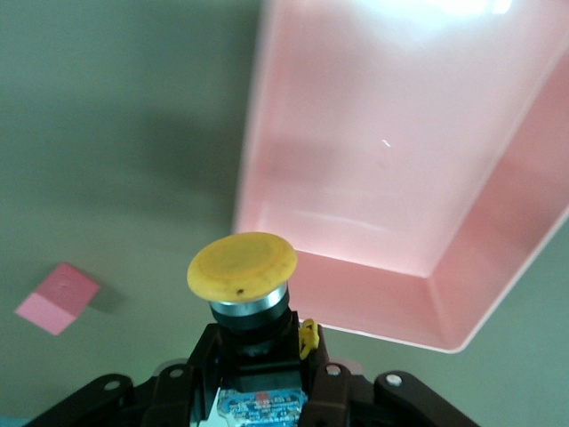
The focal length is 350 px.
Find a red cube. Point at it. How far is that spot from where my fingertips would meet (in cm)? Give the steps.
Where the fingertips would meet: pixel (263, 340), depth ~ 16.4 cm
Red cube: pixel (58, 295), depth ~ 43.9 cm
Forward = object depth - fingertip depth = 43.9 - 16.4 = 27.5 cm
Right of the fingertips ~ -28.3 cm
Down from the fingertips ~ 4.5 cm
Distance = sqrt(forward**2 + right**2 + down**2) = sqrt(27.5**2 + (-28.3)**2 + 4.5**2) = 39.7 cm
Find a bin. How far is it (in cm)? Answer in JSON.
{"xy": [400, 187], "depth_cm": 36.0}
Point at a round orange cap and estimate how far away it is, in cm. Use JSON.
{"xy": [243, 264], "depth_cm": 12.0}
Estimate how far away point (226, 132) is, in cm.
34.8
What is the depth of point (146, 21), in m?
0.300
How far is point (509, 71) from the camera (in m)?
0.290
